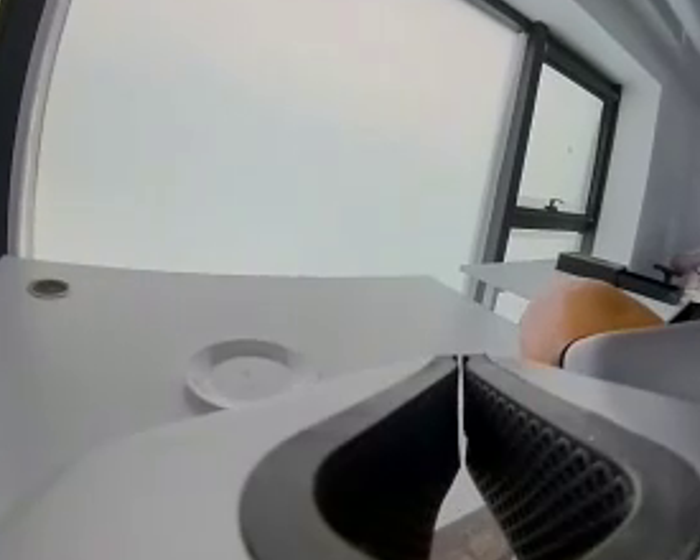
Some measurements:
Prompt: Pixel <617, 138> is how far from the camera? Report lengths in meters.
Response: 1.756 m

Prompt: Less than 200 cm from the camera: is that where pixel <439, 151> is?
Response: yes

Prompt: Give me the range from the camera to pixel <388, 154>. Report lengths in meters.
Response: 1.261 m

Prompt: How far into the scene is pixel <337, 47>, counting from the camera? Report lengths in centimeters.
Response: 103.3 cm

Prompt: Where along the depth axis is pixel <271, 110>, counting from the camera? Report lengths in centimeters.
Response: 103.6 cm

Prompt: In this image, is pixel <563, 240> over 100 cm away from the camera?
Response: yes

